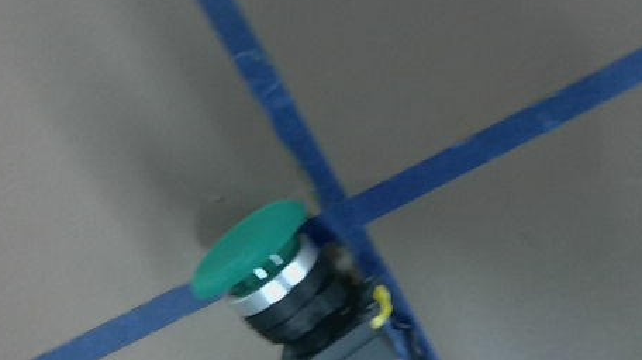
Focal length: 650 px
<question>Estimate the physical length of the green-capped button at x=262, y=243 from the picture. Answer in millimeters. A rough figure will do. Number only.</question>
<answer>36</answer>
